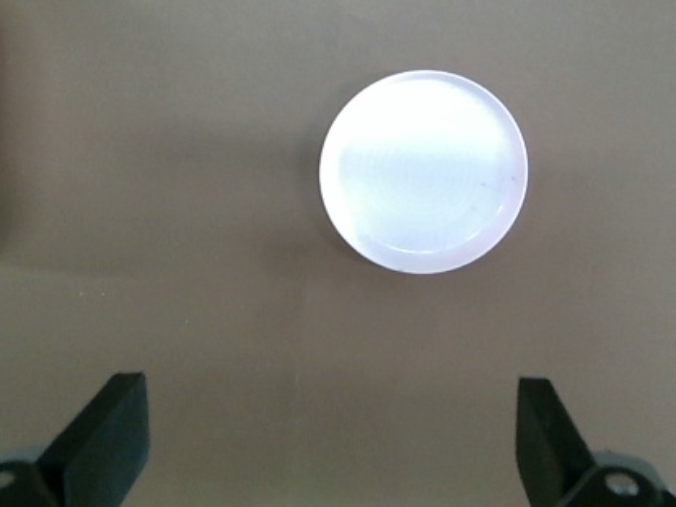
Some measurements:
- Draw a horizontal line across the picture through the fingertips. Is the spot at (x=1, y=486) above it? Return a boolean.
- False
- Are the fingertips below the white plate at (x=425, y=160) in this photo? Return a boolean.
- True
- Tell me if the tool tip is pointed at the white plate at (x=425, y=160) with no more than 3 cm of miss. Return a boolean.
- False
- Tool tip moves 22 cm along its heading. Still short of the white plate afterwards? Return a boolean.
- True
